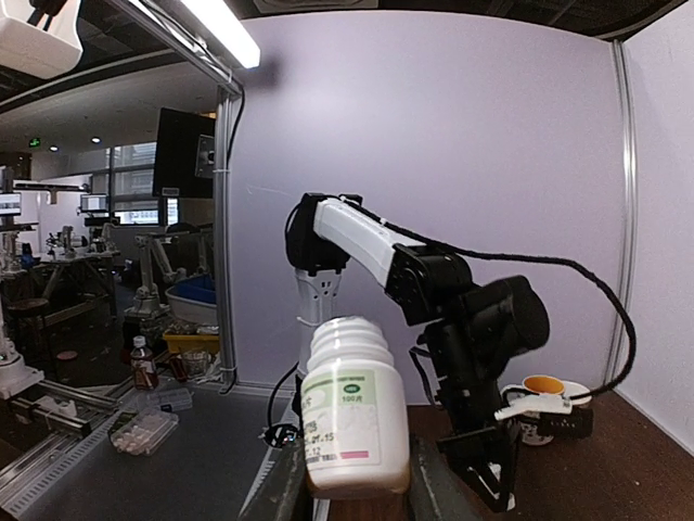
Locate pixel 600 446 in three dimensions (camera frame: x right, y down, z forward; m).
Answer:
(0.489, 0.372, 0.545)

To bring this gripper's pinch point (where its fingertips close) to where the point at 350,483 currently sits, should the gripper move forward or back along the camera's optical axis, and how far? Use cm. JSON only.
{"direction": "back", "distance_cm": 1.8}

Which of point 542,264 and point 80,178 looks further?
point 80,178

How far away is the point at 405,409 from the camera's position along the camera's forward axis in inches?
3.58

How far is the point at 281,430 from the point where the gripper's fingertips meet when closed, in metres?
0.667

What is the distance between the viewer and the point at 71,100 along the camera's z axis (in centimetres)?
329.7

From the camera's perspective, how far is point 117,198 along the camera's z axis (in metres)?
3.878

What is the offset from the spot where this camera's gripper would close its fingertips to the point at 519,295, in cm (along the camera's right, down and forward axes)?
(14.4, -2.1, 20.5)

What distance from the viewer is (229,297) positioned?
0.845 metres

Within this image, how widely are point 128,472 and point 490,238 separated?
0.876 metres

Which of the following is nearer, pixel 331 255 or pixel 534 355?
pixel 331 255

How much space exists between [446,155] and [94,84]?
435.1 cm

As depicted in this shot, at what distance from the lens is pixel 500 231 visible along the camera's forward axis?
0.798m

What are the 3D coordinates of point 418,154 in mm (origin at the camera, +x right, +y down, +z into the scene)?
(146, -227, 785)

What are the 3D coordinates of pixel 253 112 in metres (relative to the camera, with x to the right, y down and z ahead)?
(-0.230, -0.337, 0.791)

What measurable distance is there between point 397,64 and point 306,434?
0.839 m

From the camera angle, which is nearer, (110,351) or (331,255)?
(331,255)

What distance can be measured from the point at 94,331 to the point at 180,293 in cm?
311.0

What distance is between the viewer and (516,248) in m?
0.801

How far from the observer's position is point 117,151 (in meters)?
3.828

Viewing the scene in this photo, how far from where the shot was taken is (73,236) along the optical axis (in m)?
3.053

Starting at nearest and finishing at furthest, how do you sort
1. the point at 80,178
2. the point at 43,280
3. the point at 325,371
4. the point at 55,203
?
the point at 325,371 < the point at 43,280 < the point at 55,203 < the point at 80,178

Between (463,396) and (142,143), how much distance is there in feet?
14.963

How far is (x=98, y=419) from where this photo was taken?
61.1cm

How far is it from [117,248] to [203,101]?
1969 millimetres

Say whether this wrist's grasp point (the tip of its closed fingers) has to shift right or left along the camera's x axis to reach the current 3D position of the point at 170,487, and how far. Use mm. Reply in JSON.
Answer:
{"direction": "left", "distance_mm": 295}

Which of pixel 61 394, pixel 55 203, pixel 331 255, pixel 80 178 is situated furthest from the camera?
pixel 80 178
